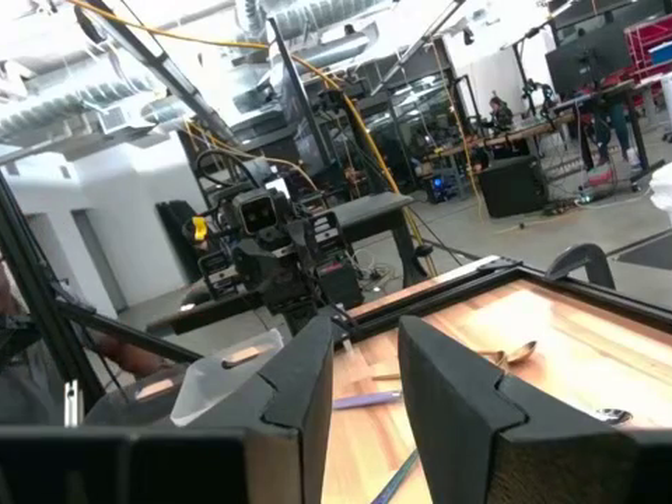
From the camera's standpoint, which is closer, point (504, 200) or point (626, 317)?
point (626, 317)

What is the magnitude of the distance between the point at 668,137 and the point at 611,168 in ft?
2.761

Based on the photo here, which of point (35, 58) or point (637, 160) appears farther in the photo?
point (637, 160)

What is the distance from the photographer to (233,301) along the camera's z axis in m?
1.209

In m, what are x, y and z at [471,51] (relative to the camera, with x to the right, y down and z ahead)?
(1.616, -2.408, 5.450)

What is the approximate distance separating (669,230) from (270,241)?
10.961 ft

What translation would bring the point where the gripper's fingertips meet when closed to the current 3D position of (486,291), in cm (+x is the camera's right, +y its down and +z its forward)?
(24.7, 4.9, 66.6)

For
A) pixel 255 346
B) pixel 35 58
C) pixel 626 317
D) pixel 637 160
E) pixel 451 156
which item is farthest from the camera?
pixel 451 156

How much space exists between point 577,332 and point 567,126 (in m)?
4.991

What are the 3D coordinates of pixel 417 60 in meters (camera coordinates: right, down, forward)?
(1.006, -2.355, 5.604)

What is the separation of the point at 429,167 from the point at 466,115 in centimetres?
74.7

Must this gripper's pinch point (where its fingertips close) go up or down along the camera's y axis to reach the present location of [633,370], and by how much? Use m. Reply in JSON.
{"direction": "down", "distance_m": 0.096}

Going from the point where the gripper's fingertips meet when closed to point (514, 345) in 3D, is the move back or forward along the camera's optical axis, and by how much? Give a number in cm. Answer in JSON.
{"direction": "forward", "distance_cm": 45.9}

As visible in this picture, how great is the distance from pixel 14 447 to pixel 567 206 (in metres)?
4.980

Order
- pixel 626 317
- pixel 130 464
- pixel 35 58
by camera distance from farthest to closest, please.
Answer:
pixel 35 58 → pixel 626 317 → pixel 130 464

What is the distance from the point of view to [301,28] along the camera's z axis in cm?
460.6

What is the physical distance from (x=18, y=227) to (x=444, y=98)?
5.560 m

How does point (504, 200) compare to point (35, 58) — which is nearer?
point (35, 58)

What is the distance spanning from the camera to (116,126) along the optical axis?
4963 millimetres

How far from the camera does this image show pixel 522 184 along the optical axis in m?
4.578

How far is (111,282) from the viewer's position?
5.404 metres

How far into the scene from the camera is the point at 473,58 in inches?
214.12

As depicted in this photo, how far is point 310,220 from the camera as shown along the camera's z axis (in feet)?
1.940

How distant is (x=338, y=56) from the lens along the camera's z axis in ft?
17.805

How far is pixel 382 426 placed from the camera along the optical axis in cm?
49.6

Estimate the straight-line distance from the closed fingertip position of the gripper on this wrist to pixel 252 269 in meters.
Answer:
0.463

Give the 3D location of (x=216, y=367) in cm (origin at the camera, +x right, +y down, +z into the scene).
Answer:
(-18.3, 17.6, 68.9)
